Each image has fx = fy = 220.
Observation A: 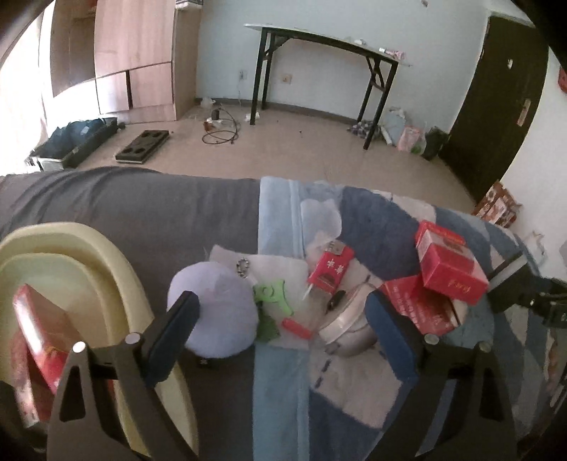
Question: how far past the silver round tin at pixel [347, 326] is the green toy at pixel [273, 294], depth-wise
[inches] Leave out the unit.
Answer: 1.2

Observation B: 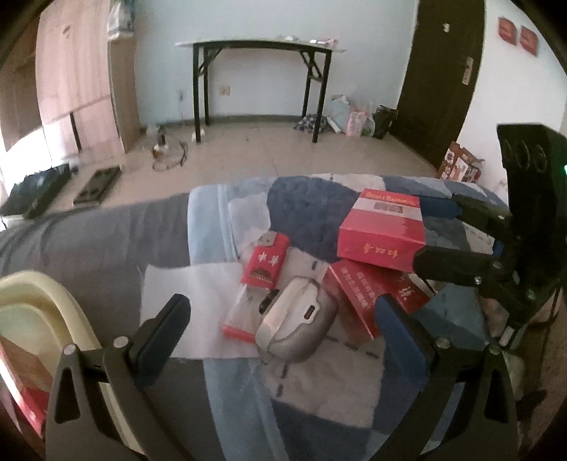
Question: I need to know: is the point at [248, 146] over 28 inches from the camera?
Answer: Yes.

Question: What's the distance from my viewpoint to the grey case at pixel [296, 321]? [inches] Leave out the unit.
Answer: 4.1

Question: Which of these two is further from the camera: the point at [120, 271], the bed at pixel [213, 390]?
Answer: point at [120, 271]

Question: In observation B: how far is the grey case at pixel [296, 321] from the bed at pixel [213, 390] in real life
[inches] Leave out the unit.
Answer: 2.7

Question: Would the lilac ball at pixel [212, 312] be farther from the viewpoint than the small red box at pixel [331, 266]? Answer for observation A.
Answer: No.

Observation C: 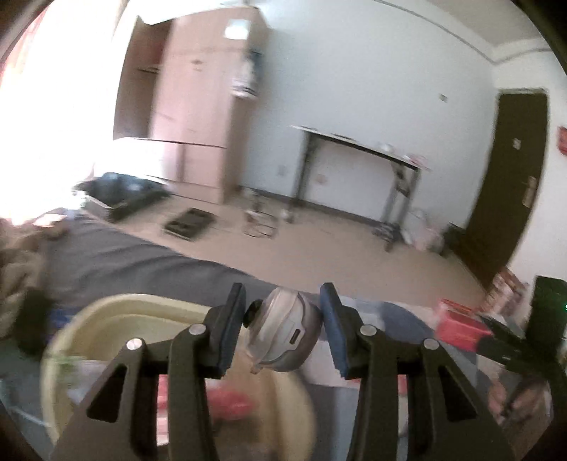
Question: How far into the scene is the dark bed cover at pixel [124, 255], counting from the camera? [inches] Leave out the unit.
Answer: 11.9

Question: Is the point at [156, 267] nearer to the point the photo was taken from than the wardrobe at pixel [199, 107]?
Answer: Yes.

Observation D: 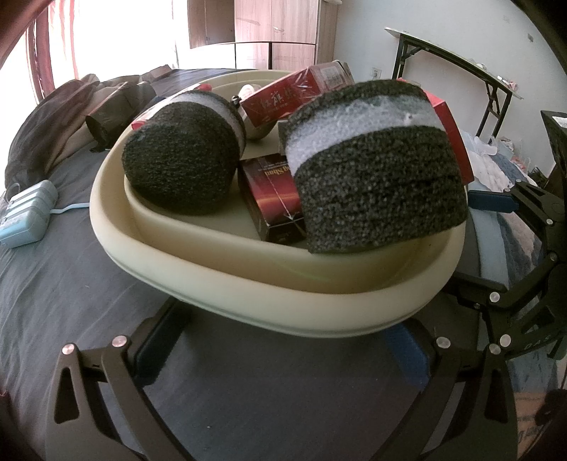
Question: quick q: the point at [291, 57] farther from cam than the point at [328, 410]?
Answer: Yes.

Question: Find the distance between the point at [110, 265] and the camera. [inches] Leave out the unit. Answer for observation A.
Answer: 4.3

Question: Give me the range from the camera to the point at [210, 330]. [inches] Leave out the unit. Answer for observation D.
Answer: 4.1

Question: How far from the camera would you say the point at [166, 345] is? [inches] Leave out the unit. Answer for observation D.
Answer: 3.2

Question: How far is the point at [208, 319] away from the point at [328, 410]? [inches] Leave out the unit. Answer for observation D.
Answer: 3.2

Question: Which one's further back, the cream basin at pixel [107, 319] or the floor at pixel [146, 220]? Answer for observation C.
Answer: floor

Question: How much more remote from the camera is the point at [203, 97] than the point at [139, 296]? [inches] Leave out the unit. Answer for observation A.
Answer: 55.6

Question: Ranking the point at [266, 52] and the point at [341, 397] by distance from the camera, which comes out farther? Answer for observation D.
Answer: point at [266, 52]

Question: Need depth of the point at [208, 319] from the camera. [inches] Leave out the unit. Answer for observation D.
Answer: 4.3

